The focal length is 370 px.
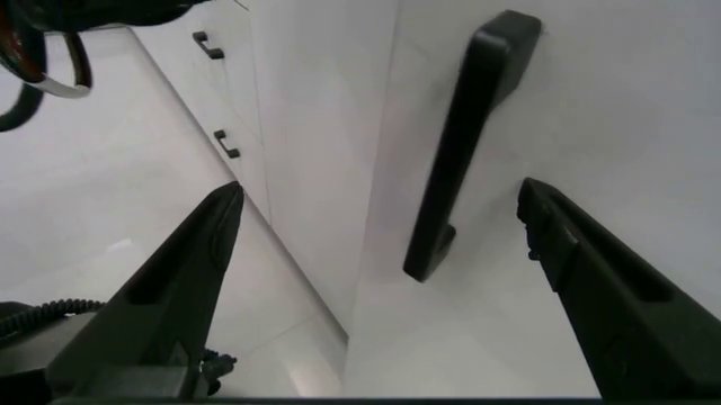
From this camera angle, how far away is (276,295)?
78.4 cm

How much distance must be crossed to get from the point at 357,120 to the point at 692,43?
254 mm

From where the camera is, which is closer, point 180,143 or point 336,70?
point 336,70

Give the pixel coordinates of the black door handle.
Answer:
(468, 146)

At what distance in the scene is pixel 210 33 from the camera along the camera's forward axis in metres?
0.661

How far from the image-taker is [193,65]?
33.63 inches

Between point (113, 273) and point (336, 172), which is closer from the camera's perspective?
point (336, 172)

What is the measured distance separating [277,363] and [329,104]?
1.707 feet

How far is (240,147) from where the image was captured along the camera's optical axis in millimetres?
761

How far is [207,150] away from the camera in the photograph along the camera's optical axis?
106.9cm

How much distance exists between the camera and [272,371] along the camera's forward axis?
2.226ft

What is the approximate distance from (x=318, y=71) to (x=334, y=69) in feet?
0.109

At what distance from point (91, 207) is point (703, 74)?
116.3cm

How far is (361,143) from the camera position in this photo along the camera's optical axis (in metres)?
0.364

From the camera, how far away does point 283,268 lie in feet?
2.713

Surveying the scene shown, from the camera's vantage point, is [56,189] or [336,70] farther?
[56,189]

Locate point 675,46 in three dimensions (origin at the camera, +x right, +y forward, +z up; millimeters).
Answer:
(120, 137, 60)

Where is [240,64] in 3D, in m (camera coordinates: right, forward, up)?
(-0.187, 0.581, 0.222)
